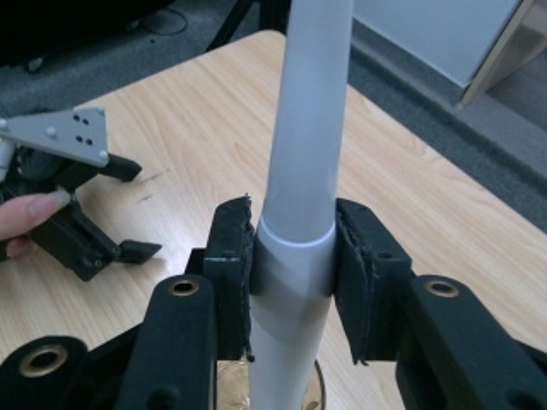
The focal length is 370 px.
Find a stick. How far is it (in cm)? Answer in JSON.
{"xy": [306, 128], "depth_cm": 7.7}
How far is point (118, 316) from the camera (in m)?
0.310
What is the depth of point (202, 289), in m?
0.070
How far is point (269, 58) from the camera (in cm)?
50.8
